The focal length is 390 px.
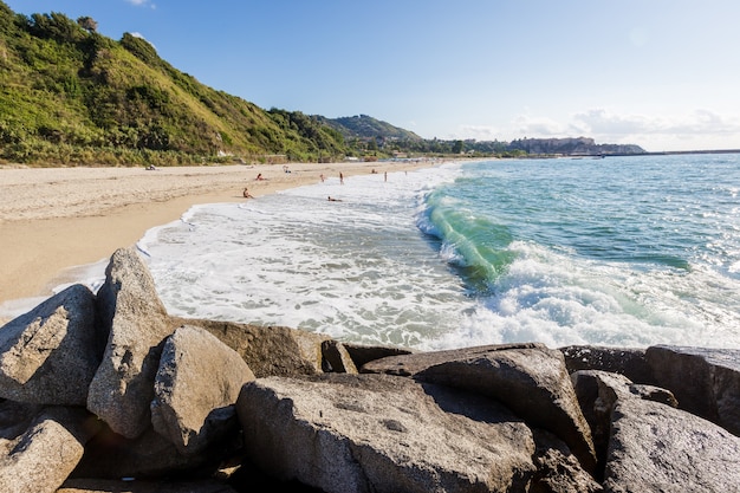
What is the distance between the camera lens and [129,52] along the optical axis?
57938 mm

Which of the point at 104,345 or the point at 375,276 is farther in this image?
the point at 375,276

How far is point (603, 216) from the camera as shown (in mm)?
18047

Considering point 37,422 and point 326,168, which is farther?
point 326,168

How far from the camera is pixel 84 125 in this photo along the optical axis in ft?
127

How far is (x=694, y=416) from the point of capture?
2.71 meters

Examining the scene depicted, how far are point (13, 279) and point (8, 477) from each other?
6666 millimetres

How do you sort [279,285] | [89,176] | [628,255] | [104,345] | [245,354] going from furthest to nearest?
[89,176] > [628,255] > [279,285] > [245,354] > [104,345]

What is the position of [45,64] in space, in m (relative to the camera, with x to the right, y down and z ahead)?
(-37.65, -21.12, 44.84)

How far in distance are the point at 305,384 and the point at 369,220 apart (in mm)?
13438

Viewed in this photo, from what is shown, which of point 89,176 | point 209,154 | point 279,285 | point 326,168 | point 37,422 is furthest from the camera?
point 326,168

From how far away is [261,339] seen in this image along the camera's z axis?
375 centimetres

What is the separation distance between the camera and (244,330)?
377 cm

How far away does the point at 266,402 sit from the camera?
2.51m

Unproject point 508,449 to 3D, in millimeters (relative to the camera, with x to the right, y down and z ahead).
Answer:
(838, 1227, 2332)

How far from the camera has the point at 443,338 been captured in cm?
593

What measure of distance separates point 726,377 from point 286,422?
3.42m

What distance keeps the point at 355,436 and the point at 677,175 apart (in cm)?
5984

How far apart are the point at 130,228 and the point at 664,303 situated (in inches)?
537

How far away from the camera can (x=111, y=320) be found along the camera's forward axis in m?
2.96

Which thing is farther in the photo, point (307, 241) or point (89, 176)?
point (89, 176)

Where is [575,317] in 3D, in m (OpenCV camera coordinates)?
(3.51, 1.21, 6.61)

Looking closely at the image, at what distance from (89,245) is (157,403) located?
349 inches
